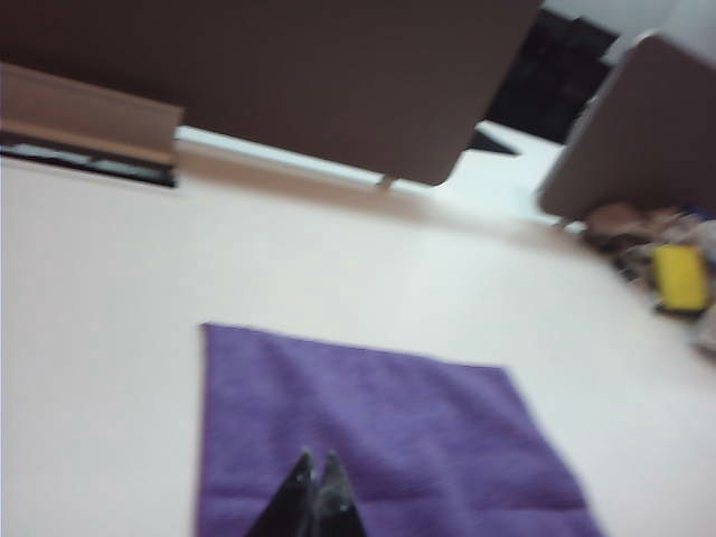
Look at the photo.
Is the cloth located at 380,436 at a distance of less than 48 cm from the tips of the gripper fingers?

yes

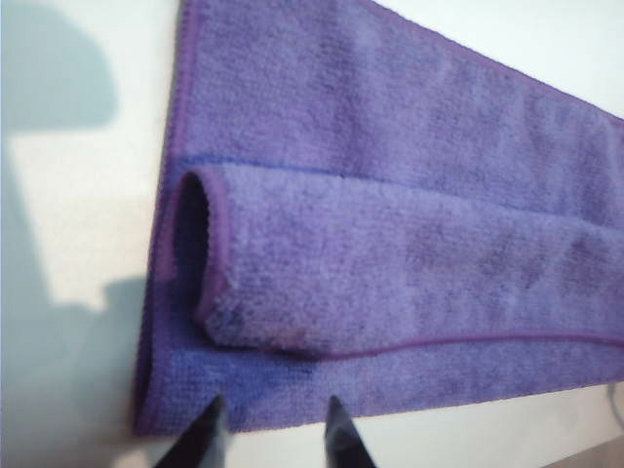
Is the cloth located at 390,243 at a distance of less than 3.1 cm from the tips of the gripper fingers?

no

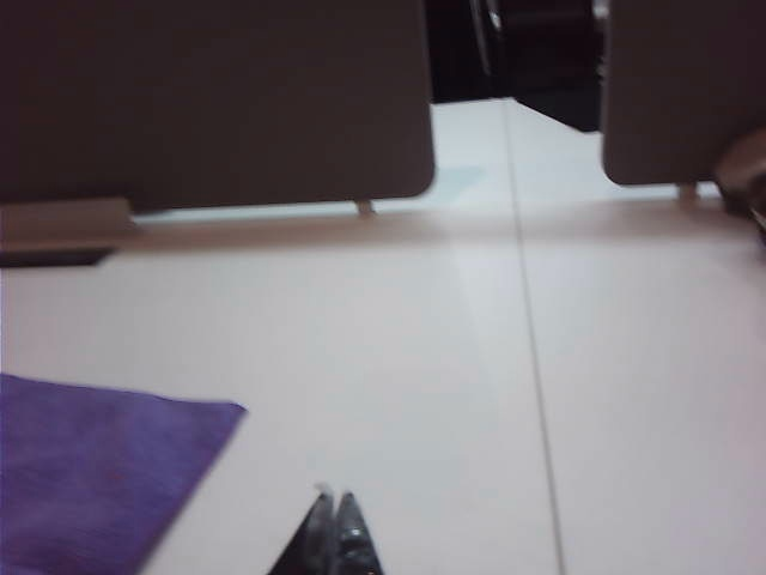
Is the cloth located at 97,462 at a distance of less than 40 cm from the tips of the gripper fingers?

yes

